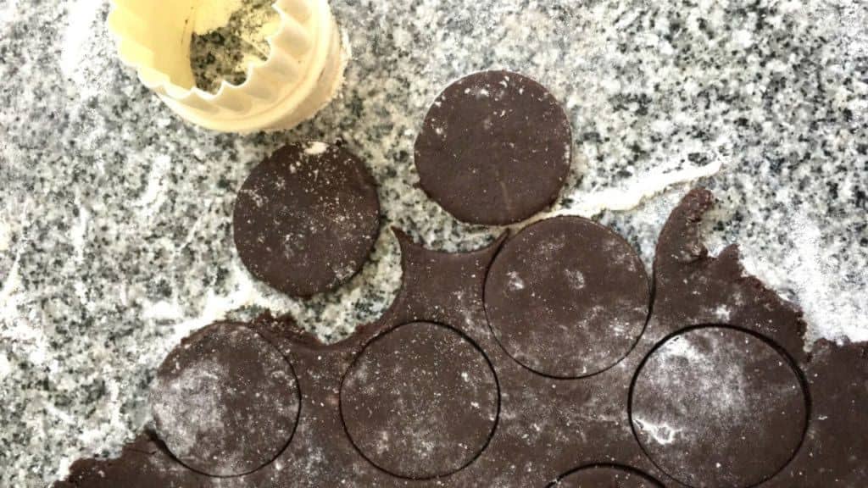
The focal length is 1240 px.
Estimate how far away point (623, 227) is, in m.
0.447
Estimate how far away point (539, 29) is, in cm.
45.2
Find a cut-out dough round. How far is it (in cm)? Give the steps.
Pixel: (567, 297)
Endpoints: (485, 286), (647, 307)
Apparent size = sqrt((647 - 485)^2 + (307 - 286)^2) = 163 px
Real size ≈ 5.8 cm
Depth = focal length * real size / apparent size = 1240 * 5.8 / 163 = 44.1 cm
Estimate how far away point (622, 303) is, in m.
0.439
